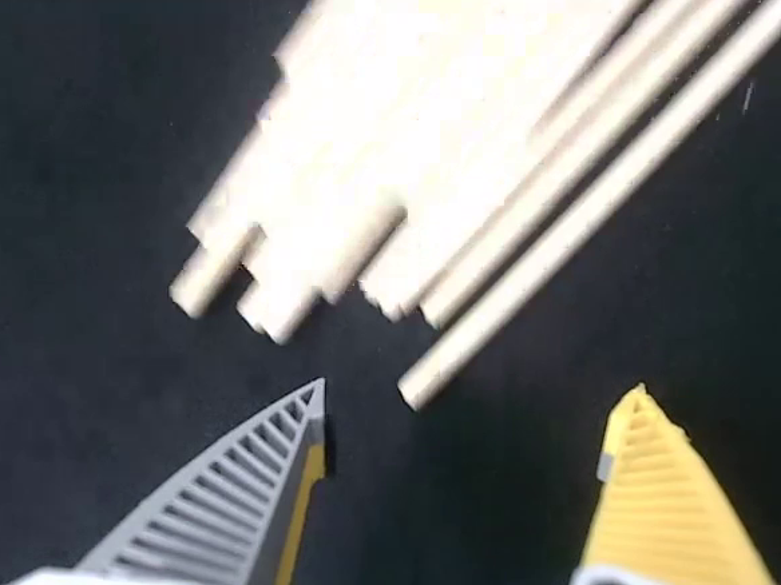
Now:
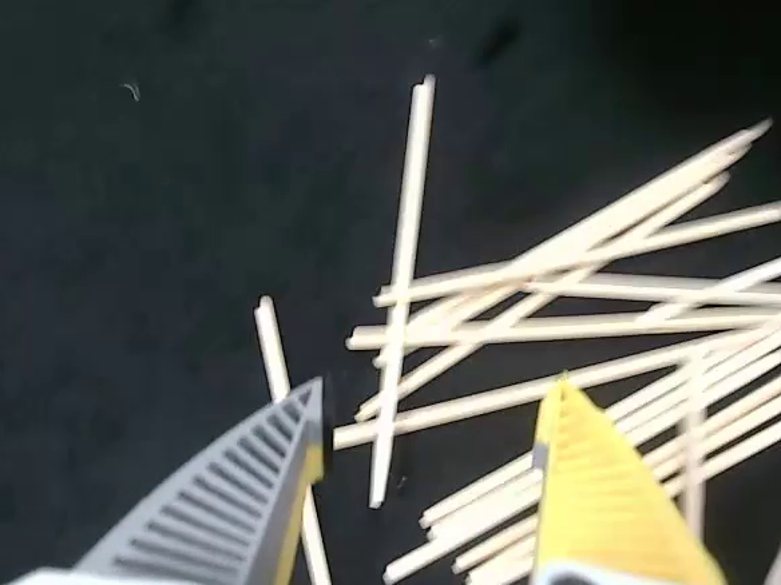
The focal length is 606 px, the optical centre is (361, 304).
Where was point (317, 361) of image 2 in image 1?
[150, 142]
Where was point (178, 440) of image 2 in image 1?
[6, 320]
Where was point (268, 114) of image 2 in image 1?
out of view
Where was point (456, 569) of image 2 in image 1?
[432, 322]
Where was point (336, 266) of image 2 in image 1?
[136, 18]
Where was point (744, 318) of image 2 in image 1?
out of view
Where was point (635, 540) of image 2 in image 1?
on the gripper
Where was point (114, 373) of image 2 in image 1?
out of view
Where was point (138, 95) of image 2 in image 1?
out of view
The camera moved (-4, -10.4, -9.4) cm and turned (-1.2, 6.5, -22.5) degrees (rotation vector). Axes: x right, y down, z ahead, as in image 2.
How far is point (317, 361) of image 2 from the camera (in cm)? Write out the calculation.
Match in image 1: (150, 142)
Lens distortion: small
With the camera's turn undone = (150, 142) rotated by (1.2, -6.5, 22.5) degrees = (156, 36)
Disparity in y = 36 - 361 = -325 px
Pixels from centre = 36 - 304 = -268 px
Depth = (focal length × move down - pixels from centre × move ahead) / disparity = (606 × (-10.4) - (-268) × (-9.4)) / (-325) = (-6302.4 - 2519.2) / (-325) = -8821.6 / (-325) = 27.1 cm
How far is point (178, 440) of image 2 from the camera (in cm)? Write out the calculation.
Match in image 1: (6, 320)
Lens distortion: small
With the camera's turn undone = (6, 320) rotated by (1.2, -6.5, 22.5) degrees = (-67, 146)
Disparity in y = 146 - 440 = -294 px
Pixels from centre = 146 - 304 = -158 px
Depth = (focal length × move down - pixels from centre × move ahead) / disparity = (606 × (-10.4) - (-158) × (-9.4)) / (-294) = (-6302.4 - 1485.2) / (-294) = -7787.6 / (-294) = 26.5 cm
